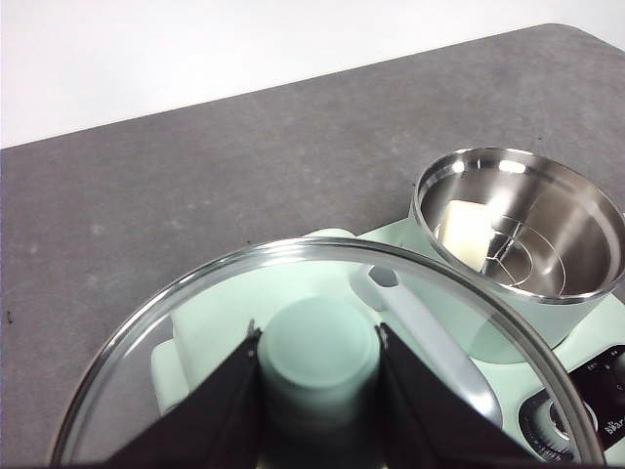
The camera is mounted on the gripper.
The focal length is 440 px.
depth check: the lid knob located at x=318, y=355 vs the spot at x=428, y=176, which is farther the spot at x=428, y=176
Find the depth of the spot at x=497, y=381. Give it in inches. 13.3 in
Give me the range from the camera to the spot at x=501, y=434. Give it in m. 0.072 m
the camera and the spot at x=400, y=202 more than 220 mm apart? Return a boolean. true
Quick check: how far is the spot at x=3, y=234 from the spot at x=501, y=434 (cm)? 55.1 cm
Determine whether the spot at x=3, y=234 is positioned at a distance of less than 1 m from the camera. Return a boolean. true
